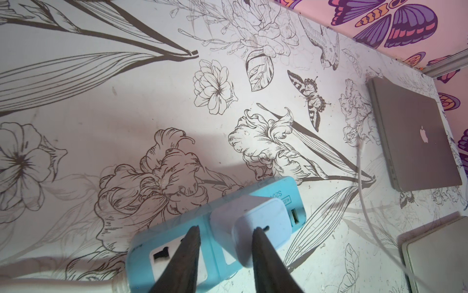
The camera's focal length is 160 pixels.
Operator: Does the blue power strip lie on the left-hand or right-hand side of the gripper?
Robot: Left, that's it.
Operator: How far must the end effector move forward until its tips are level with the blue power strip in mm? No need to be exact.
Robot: It's 9 millimeters.
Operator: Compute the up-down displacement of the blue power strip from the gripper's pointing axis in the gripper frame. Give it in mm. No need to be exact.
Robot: About 19 millimeters down.
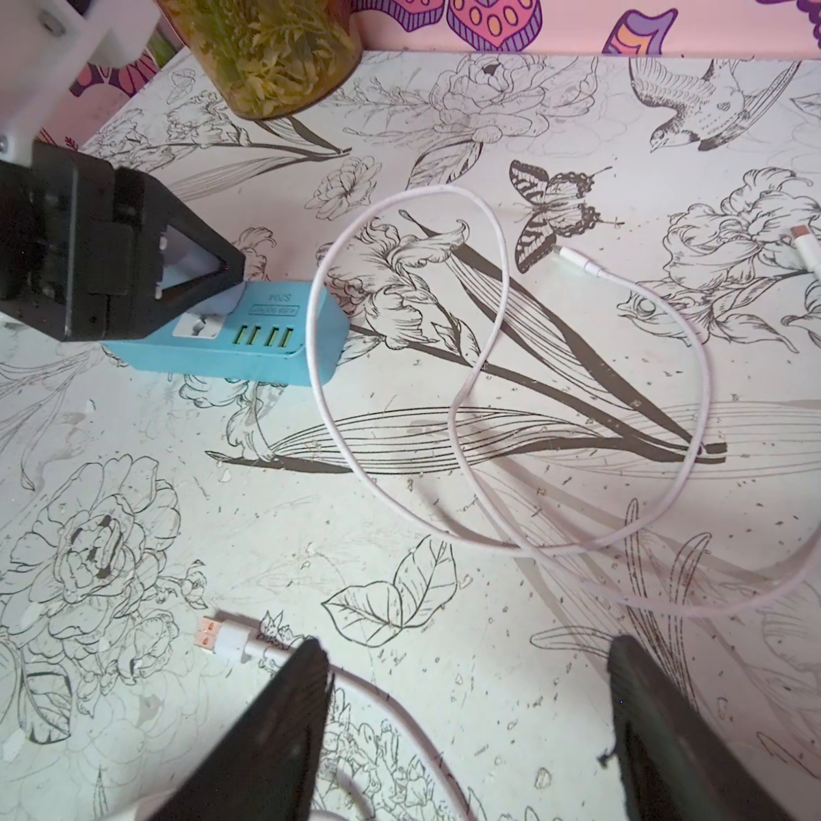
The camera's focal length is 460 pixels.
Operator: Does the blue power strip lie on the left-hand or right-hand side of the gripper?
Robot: Left, that's it.
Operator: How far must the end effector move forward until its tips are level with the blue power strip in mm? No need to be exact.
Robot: It's 181 millimeters.
